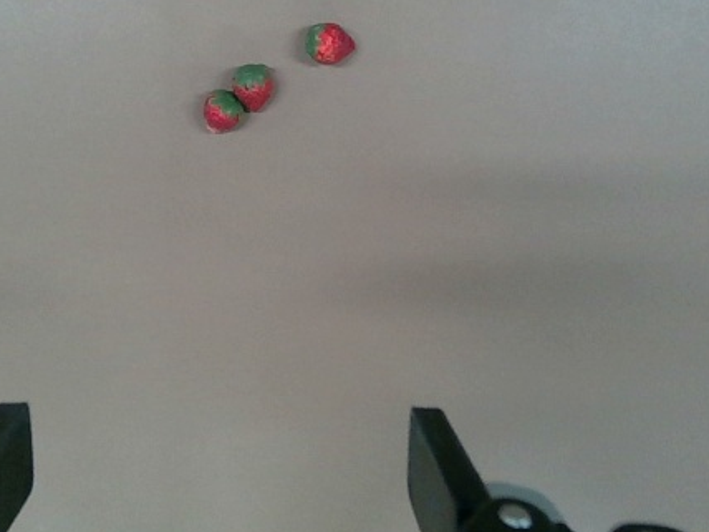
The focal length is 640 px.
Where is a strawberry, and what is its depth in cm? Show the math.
Pixel: (252, 80)
Opposite edges: (253, 65), (253, 111)
Size in the image = 111 − 65 = 46 px
Actual size ≈ 3.6 cm
Depth = focal length × actual size ÷ size in the image = 640 × 3.6 ÷ 46 = 50.1 cm
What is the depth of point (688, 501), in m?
0.616
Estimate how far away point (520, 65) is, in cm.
52.0
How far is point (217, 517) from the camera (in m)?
0.616
